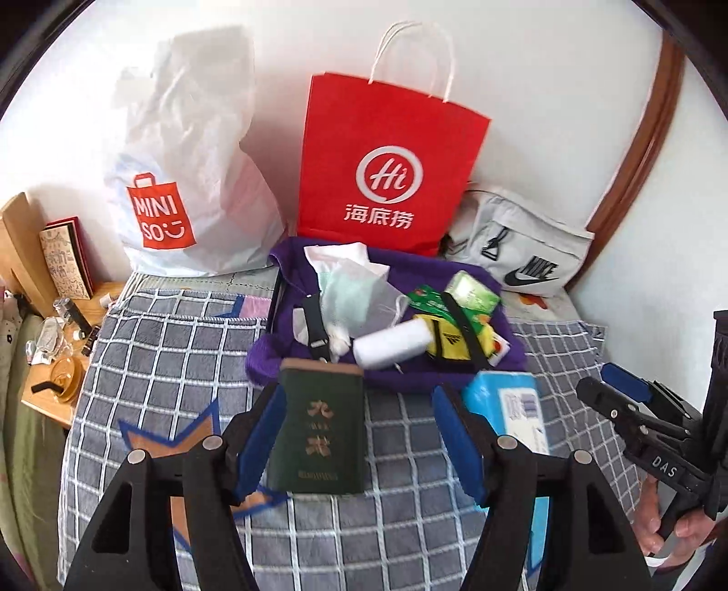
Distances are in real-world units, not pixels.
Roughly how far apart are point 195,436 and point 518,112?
0.67m

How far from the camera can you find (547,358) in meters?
0.41

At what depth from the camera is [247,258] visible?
13.74 inches

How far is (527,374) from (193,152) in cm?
44.4

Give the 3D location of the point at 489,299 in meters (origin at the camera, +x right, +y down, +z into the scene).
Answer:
(0.193, -0.025, 0.385)

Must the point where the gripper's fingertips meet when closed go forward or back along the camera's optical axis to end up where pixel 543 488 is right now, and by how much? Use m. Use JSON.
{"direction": "back", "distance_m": 0.069}

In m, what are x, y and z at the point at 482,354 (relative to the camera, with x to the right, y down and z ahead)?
(0.157, 0.049, 0.330)

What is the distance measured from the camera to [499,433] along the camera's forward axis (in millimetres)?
244

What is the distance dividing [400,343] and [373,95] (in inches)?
11.03

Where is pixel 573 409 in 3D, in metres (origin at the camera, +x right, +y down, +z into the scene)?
(0.347, 0.152, 0.338)

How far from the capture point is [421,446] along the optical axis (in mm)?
281

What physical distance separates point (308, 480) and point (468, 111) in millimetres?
421

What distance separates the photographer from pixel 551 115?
1.080ft

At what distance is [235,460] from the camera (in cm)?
6.7

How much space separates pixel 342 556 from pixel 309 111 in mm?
466

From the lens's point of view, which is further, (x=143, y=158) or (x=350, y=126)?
(x=350, y=126)

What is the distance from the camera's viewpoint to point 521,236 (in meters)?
0.40

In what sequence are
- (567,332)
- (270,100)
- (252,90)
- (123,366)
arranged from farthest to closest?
(567,332), (270,100), (123,366), (252,90)

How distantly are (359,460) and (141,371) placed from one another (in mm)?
271

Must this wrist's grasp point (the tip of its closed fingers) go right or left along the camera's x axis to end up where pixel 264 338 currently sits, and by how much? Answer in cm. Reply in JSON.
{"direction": "left", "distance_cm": 9.9}

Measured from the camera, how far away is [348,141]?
286 mm

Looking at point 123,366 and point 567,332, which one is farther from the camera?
point 567,332

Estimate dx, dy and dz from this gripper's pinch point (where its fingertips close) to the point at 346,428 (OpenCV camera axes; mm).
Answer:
(-11, 58, 89)

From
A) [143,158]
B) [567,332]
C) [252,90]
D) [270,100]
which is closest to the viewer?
[143,158]

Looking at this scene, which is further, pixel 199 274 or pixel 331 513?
pixel 199 274

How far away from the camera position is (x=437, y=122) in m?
0.27

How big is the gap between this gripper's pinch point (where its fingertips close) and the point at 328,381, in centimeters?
11.8
